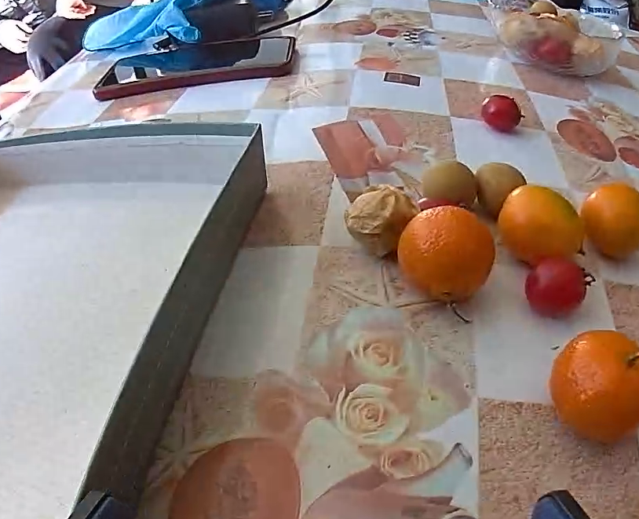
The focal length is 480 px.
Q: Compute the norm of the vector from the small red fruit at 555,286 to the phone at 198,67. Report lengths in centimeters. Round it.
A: About 28 centimeters
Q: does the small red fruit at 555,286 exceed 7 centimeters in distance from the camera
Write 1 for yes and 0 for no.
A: 1
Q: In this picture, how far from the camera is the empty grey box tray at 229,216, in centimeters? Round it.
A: About 18 centimeters
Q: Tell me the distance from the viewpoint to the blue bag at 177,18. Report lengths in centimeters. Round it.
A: About 37 centimeters
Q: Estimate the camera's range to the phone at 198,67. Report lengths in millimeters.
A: About 327 millimeters
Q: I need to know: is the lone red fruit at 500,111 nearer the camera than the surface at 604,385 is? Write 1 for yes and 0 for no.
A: 0
